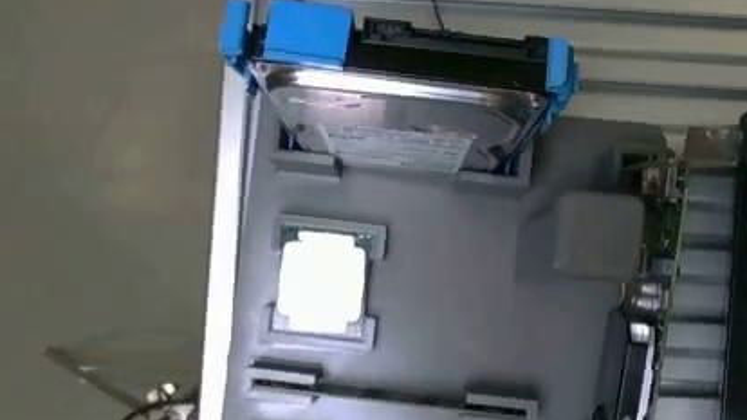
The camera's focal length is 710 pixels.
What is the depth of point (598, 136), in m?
0.377
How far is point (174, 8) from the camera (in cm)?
125.3
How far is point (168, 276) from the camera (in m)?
1.231
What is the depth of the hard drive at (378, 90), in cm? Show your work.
Actual span ~ 11.2 cm
Edges: (237, 70), (557, 117)
Apparent span = sqrt((557 - 237)**2 + (117 - 70)**2) = 323 px
Distance from the camera = focal length * actual span / apparent span = 710 * 11.2 / 323 = 24.6 cm
